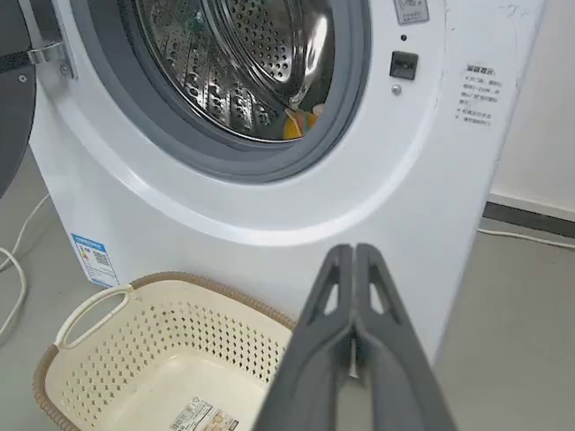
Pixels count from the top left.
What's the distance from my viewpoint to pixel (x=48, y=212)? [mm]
1047 millimeters
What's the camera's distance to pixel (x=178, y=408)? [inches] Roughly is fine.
25 inches
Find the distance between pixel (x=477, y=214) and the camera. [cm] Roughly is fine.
39 centimeters
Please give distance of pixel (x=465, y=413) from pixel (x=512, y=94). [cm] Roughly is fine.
48 centimeters
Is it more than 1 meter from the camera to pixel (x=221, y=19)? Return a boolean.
False
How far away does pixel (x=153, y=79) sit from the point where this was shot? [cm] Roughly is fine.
59 centimeters
